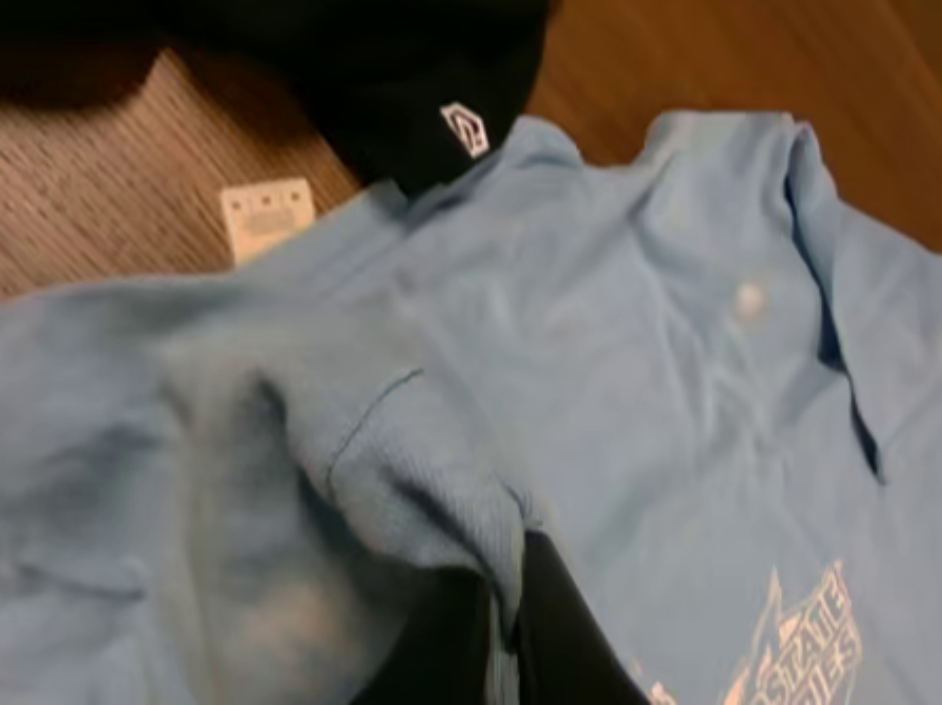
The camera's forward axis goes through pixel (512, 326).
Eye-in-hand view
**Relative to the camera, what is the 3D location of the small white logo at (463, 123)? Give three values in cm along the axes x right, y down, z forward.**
(-1.5, -6.6, 22.2)

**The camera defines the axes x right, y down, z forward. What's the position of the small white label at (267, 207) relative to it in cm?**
(-7.3, -3.6, 20.5)

